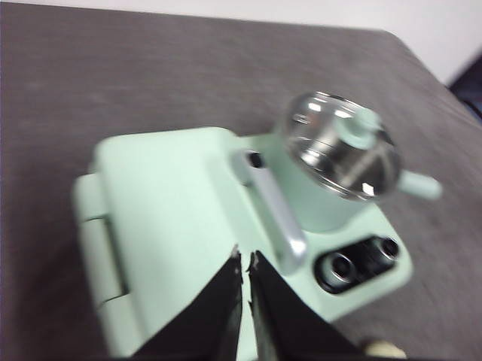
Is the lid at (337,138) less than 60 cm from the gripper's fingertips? Yes
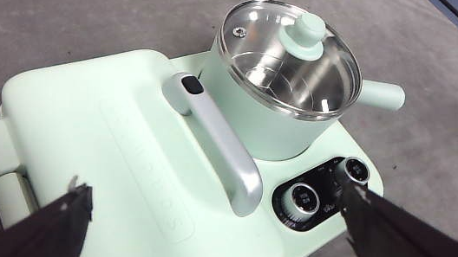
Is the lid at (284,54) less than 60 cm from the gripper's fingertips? Yes
